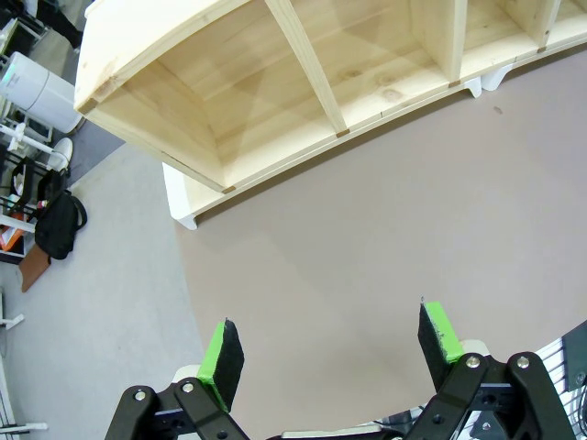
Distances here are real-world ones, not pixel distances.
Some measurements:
### Now find how far pixel x=246, y=287 is from pixel x=21, y=255. Answer in a sentence.
They're about 109.9 in apart.

### need distance pixel x=455, y=148 to pixel x=355, y=408
Tell me briefly.
About 16.3 in.

### Of pixel x=554, y=379 and pixel x=99, y=131, which one is farther from the camera? Tell me briefly.
Pixel x=99, y=131, by depth.

### Along the viewing direction, how far away is pixel x=370, y=71? Tell me briefly.
Around 17.8 in.

### Let me know the depth of pixel x=355, y=408. Answer in a sentence.
The depth is 16.9 in.

